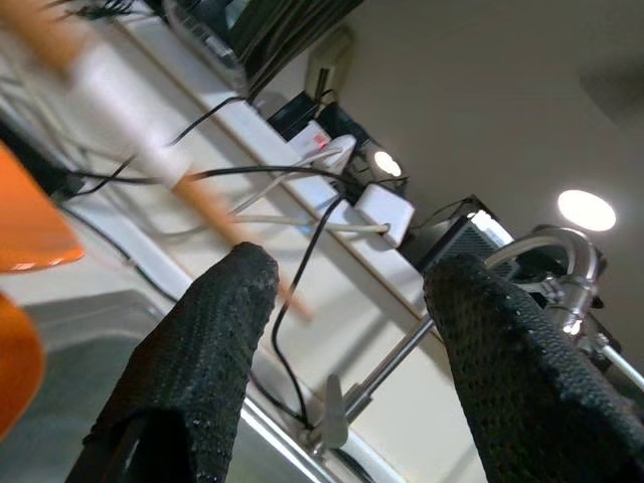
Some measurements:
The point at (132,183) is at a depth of 440 mm.
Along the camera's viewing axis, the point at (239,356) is 73 mm out.
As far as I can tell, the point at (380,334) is 528 mm from the camera.
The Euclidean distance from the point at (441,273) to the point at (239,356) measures 53 mm.
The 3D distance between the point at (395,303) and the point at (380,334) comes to 46 mm.
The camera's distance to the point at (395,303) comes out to 530 mm.
